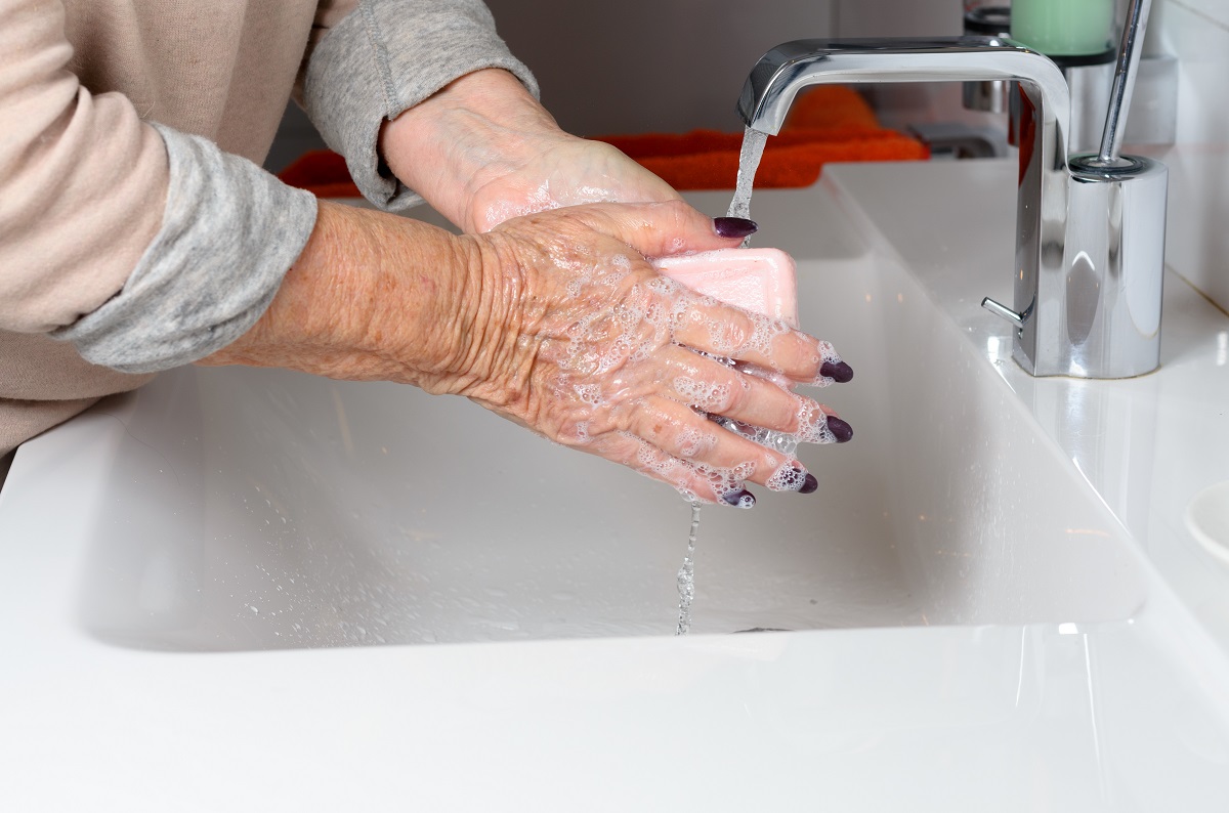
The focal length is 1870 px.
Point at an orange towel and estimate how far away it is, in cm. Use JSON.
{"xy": [711, 148], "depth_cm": 120.2}
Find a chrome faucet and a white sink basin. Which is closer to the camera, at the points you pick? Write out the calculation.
Chrome faucet: pixel (1056, 199), depth ≈ 78.3 cm
White sink basin: pixel (594, 530), depth ≈ 97.4 cm
Compare the depths: 78.3 < 97.4
Closer to the camera: chrome faucet
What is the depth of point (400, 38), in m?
0.890
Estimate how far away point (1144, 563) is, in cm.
67.6
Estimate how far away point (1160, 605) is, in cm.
65.6
